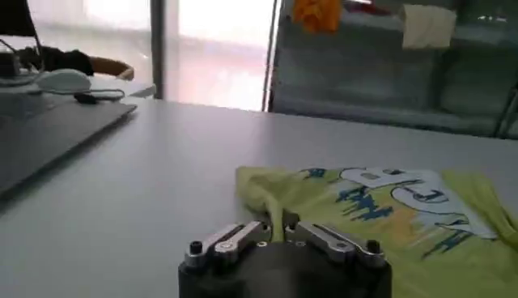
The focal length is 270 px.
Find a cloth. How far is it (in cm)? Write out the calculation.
Position in the image: (430, 19)
Opposite edges: (405, 26), (454, 27)
Span in pixels = √((454 - 405)² + (27 - 26)²) = 49 px
True span ≈ 19.9 cm
Depth = focal length × true span / span in pixels = 270 × 19.9 / 49 = 109.7 cm
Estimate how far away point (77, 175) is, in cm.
26.7
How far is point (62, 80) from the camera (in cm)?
61.0
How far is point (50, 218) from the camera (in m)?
0.204
